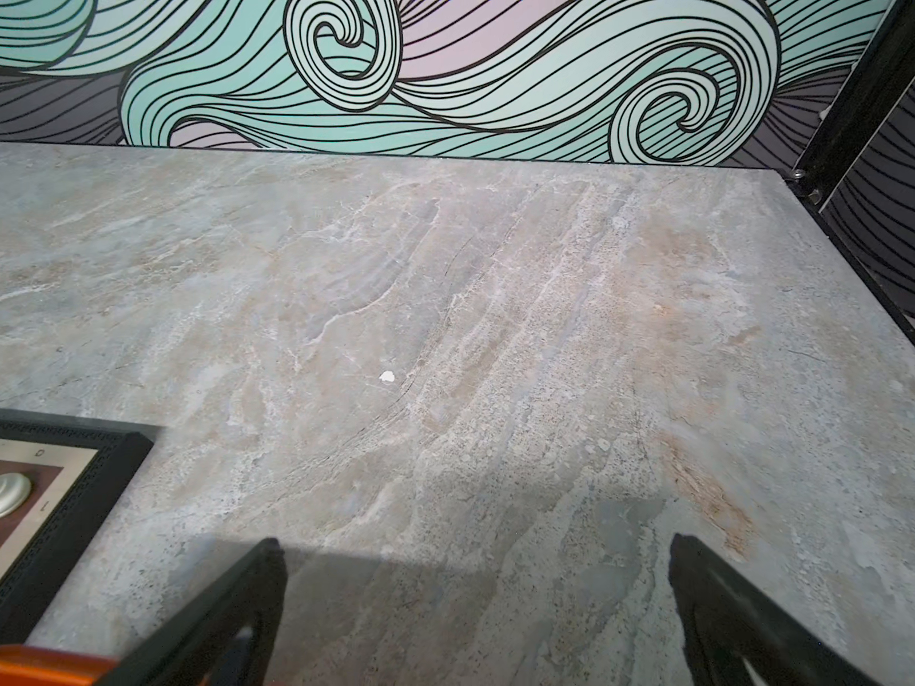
Query: Would you need to slide right to line up with the board at <15, 553>?
Result: no
Query: How far does the hand need to go straight ahead to be even with the board at <15, 553>, in centimeters? Leave out the unit.
Result: 4.2
